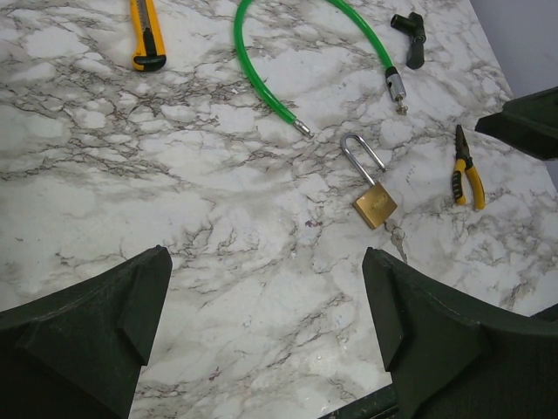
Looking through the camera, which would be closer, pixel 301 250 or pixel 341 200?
pixel 301 250

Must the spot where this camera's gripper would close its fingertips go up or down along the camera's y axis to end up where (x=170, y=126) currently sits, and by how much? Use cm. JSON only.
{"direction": "up", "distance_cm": 12.0}

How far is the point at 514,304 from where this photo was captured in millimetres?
535

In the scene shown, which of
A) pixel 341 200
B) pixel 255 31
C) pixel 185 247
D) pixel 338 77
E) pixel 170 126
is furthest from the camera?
pixel 338 77

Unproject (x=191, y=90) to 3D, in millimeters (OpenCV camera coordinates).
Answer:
(-111, -152, 419)

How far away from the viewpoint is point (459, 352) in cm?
7.2

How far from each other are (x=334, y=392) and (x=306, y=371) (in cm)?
4.1

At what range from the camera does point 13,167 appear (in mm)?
317

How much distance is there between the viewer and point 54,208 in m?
0.321

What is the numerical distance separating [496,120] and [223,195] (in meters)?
0.310

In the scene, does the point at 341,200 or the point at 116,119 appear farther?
the point at 341,200

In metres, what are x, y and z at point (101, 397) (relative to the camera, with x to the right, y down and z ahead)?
(-0.050, 0.051, 0.094)

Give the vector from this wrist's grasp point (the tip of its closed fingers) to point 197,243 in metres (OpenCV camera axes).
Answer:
(-0.084, 0.012, 0.216)

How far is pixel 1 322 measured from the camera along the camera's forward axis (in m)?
0.074

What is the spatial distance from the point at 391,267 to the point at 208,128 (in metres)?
0.343

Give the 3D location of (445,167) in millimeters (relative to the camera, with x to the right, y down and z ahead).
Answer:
(272, -78, 567)

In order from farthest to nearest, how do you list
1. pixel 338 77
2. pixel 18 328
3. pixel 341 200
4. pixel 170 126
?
pixel 338 77, pixel 341 200, pixel 170 126, pixel 18 328

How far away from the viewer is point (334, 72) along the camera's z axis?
530 mm

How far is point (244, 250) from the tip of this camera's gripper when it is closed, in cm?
23.8

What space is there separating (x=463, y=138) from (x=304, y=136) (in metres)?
0.317

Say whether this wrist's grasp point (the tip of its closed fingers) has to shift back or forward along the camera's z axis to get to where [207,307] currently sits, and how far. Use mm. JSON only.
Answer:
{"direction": "forward", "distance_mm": 200}

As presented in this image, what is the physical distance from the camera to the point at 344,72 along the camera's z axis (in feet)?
1.771

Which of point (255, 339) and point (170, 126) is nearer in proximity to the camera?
point (255, 339)

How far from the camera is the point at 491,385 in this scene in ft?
0.203

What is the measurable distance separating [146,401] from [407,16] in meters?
0.757

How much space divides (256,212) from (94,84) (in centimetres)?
22.8

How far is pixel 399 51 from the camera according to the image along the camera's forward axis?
2.023 feet
